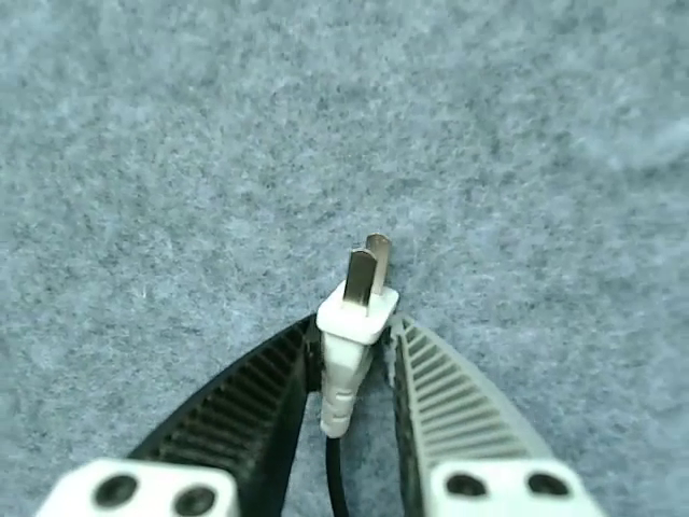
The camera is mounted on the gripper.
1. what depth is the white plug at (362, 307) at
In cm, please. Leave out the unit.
11.7
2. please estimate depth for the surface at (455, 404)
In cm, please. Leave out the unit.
9.5
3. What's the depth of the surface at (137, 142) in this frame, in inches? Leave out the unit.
5.0
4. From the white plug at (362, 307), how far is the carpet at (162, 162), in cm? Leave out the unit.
6.4
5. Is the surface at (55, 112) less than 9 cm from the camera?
Nope.
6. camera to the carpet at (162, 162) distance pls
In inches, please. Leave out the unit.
5.0
